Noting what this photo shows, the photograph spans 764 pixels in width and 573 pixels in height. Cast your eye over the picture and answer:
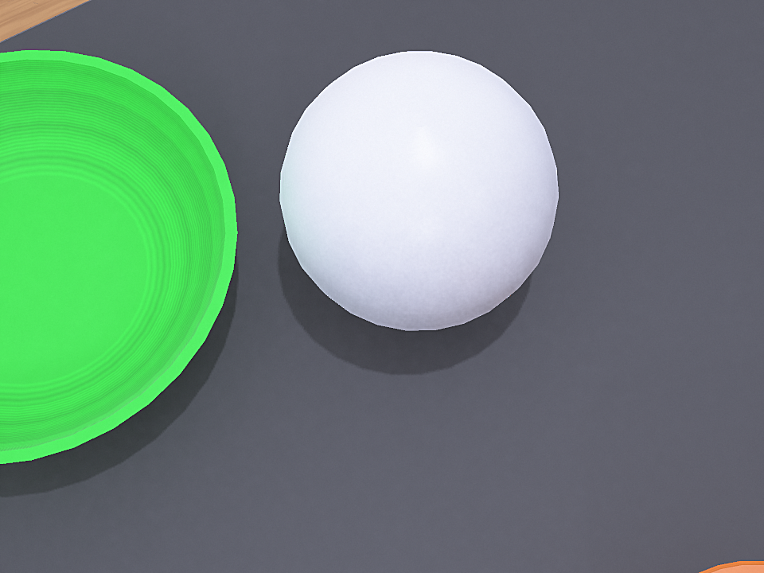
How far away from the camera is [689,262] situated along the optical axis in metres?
0.32

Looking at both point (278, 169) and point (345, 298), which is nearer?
point (345, 298)

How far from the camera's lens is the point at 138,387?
0.971 feet

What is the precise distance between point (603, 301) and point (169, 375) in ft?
0.38

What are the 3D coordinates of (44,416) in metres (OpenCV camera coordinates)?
(-0.084, 0.032, 0.300)

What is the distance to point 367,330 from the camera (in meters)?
0.32

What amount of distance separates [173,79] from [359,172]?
0.11m

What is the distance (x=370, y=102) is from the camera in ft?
0.88

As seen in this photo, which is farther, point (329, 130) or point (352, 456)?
point (352, 456)

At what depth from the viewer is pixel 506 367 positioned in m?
0.31

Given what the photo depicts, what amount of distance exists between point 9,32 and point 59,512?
48.68 inches

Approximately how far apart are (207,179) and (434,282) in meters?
0.08

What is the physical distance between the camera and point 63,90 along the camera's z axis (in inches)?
12.90

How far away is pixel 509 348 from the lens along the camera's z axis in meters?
0.31

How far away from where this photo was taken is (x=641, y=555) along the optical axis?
0.29 meters

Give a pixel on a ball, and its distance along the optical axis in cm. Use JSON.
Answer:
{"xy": [419, 190], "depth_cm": 26.1}

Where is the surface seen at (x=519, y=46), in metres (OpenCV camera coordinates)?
(0.040, -0.070, 0.351)

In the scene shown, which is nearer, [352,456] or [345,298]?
[345,298]
